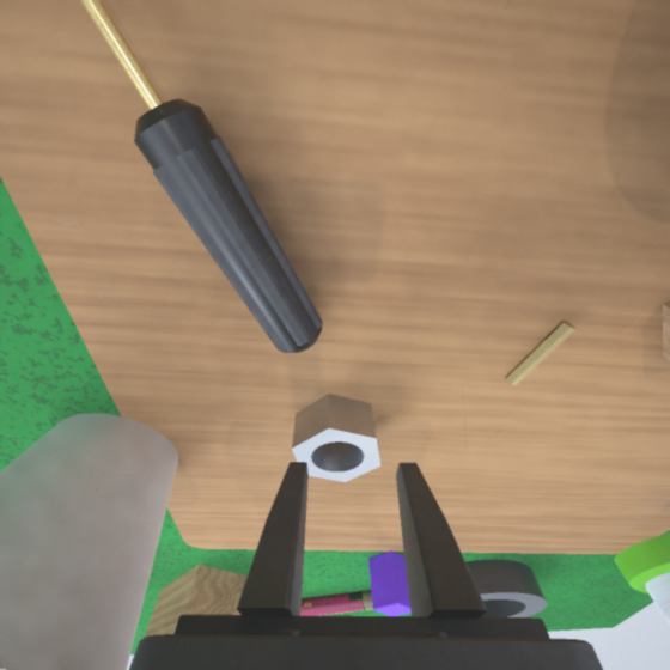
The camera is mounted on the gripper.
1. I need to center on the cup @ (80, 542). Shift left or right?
left
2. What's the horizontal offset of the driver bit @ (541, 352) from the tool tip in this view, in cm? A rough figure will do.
right: 8 cm
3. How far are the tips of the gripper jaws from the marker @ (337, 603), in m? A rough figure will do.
0.30 m
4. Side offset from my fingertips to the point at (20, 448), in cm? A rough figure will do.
left: 18 cm
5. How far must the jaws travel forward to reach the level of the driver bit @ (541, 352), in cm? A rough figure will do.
3 cm
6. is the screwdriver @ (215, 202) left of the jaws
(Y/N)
Y
